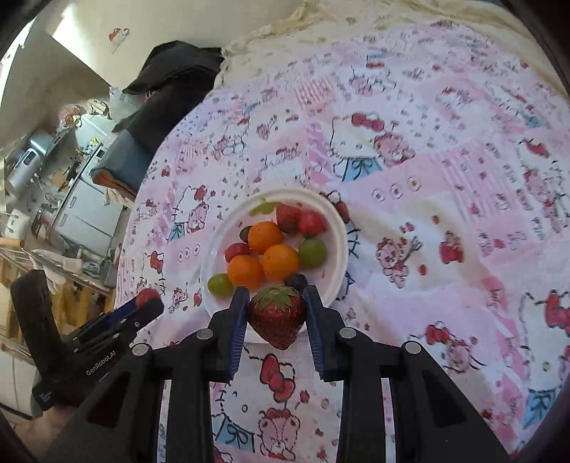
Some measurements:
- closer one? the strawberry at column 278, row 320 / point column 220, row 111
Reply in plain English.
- Comparing the strawberry at column 278, row 320 and point column 220, row 111, the smaller distance from the camera belongs to the strawberry at column 278, row 320.
